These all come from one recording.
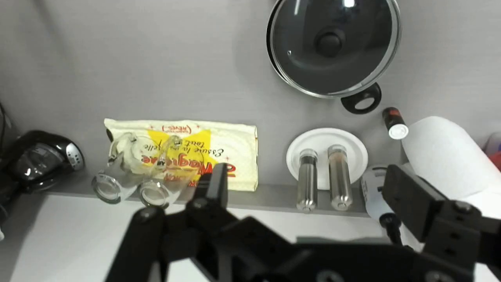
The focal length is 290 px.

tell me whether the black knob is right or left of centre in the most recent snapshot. right
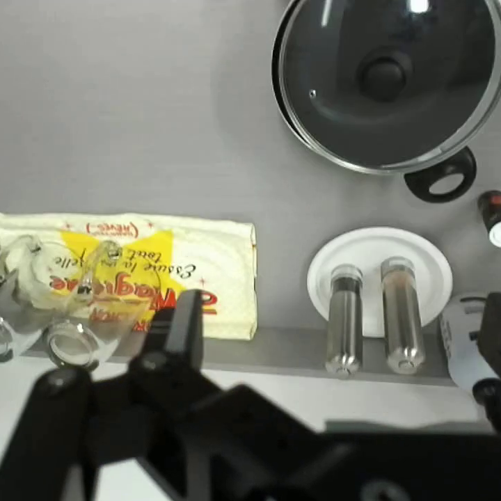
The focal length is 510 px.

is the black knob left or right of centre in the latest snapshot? right
